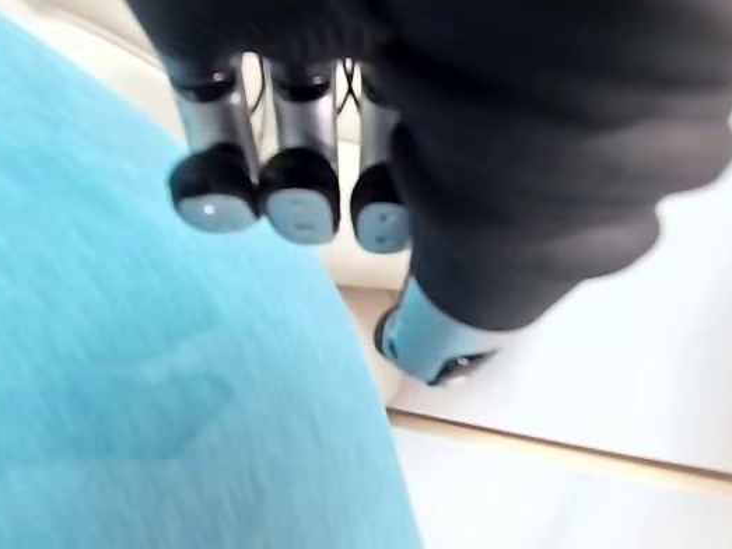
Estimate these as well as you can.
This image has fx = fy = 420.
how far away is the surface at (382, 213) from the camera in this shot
Somewhere near 8.4 centimetres.
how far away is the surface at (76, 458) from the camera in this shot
Somewhere near 7.0 centimetres.
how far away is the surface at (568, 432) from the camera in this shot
Somewhere near 75.7 centimetres.
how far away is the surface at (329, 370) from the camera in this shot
Somewhere near 10.6 centimetres.
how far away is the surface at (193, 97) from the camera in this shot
Somewhere near 8.8 centimetres.
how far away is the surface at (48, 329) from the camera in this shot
Somewhere near 7.8 centimetres.
